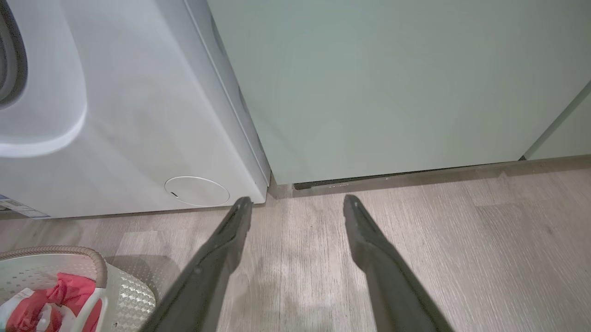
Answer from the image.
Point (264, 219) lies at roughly 0.46 meters from the camera.
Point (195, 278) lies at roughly 0.06 meters from the camera.
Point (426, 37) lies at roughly 0.20 meters from the camera.
